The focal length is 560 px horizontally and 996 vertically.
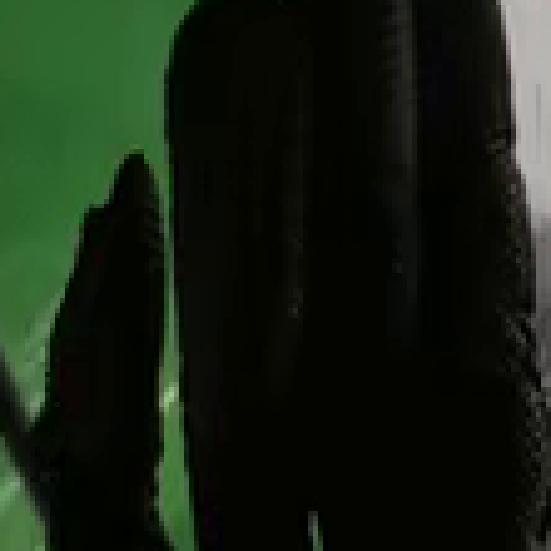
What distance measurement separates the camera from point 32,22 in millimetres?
1110

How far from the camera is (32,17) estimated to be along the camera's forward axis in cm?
110.9

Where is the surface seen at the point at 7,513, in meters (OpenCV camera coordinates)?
(-0.564, 0.284, 1.201)

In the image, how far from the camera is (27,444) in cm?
36.7

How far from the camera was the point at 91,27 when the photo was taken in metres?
1.154

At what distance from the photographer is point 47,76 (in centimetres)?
114.0

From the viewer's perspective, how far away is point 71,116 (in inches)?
45.88

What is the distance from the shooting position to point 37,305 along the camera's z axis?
1175 mm

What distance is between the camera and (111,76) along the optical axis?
46.56 inches

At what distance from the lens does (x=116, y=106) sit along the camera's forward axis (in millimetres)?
1195
